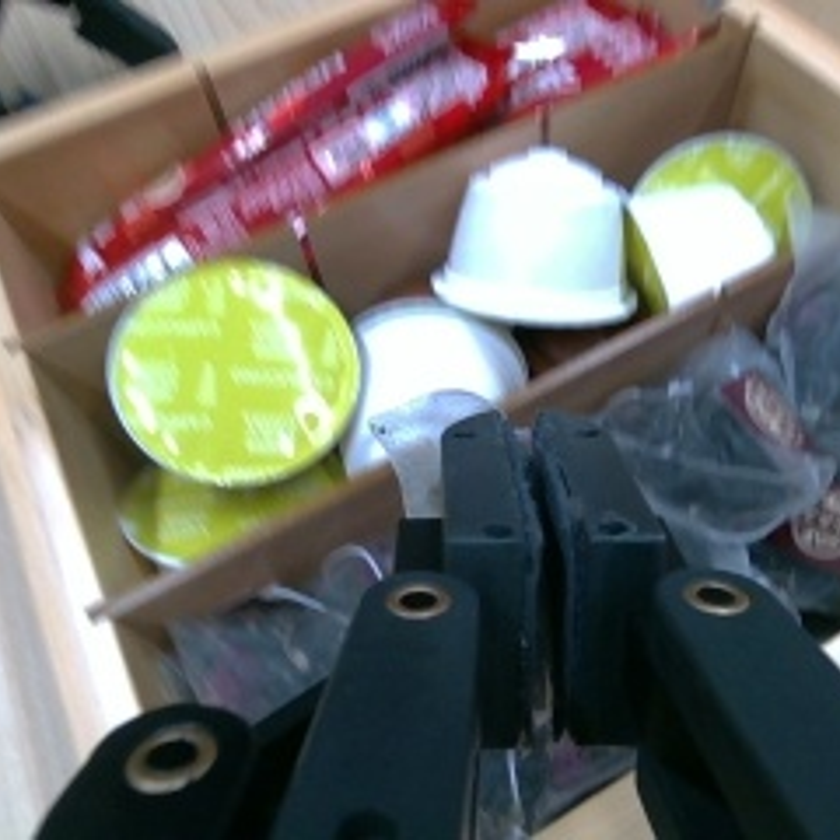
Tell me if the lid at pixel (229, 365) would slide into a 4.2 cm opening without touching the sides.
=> no
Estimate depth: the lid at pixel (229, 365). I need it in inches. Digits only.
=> 6.5
